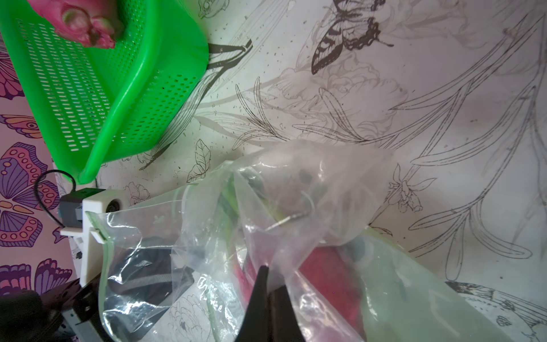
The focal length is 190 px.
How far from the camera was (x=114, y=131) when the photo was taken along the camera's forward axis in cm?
18.8

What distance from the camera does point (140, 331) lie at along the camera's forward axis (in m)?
0.190

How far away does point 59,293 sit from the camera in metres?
0.213

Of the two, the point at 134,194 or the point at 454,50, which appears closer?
the point at 454,50

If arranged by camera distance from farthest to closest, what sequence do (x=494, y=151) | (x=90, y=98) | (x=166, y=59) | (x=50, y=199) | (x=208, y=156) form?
(x=50, y=199), (x=90, y=98), (x=208, y=156), (x=166, y=59), (x=494, y=151)

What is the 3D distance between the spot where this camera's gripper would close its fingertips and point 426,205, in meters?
0.145

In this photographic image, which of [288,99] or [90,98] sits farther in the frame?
[90,98]

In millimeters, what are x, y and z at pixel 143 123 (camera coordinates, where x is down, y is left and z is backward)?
(-50, 149, -229)

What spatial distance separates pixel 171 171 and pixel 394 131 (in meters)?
0.291

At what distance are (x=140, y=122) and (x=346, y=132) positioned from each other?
0.228 m

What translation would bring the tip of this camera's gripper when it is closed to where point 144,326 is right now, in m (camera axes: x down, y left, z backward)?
(0.097, 0.124, -0.096)

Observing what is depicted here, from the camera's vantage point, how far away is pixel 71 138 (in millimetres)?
265

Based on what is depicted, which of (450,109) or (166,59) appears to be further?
(166,59)

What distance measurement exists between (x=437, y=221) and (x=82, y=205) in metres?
0.314

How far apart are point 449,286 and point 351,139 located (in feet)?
0.447

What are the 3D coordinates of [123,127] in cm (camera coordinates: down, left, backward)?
(-4.1, 15.8, -20.9)

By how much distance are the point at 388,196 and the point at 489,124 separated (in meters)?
0.081

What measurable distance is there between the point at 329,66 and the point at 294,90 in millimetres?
38

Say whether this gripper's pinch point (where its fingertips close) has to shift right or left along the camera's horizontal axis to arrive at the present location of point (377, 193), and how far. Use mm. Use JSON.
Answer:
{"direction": "right", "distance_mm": 95}

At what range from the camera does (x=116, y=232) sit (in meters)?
0.194

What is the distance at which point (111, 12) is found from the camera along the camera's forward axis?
0.888 feet

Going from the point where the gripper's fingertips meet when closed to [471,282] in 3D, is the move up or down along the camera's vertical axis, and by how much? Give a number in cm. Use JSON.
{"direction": "down", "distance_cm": 3.3}

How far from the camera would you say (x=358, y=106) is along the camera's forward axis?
0.173m

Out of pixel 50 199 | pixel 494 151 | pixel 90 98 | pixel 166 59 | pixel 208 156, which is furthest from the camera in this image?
pixel 50 199

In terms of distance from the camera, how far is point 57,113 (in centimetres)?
27.0

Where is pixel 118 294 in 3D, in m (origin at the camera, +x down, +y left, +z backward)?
(0.112, 0.143, -0.182)

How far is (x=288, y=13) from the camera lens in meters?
0.191
